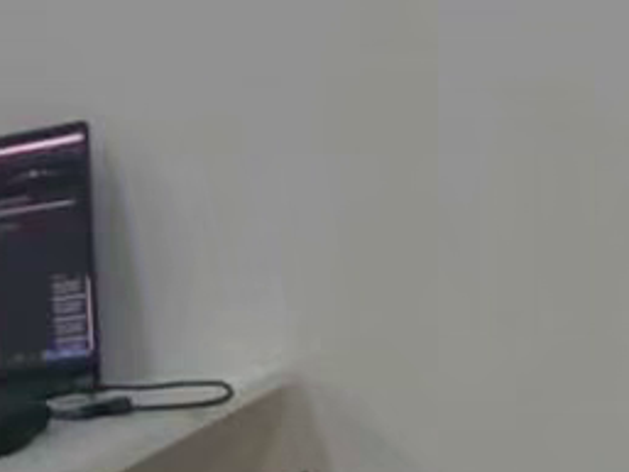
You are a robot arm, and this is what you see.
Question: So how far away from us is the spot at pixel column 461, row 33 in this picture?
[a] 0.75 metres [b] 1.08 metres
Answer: [a]

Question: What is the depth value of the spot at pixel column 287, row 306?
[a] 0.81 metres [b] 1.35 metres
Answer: [a]

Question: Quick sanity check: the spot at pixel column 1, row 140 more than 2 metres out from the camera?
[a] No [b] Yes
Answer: [a]

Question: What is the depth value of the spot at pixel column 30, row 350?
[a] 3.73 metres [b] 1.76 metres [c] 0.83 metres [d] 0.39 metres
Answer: [c]

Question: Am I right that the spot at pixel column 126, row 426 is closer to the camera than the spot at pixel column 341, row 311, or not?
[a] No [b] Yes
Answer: [b]

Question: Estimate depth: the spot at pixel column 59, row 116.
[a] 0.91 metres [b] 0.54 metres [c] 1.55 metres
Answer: [a]

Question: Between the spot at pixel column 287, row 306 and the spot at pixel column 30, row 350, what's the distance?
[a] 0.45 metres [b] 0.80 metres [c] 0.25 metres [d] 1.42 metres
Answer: [c]

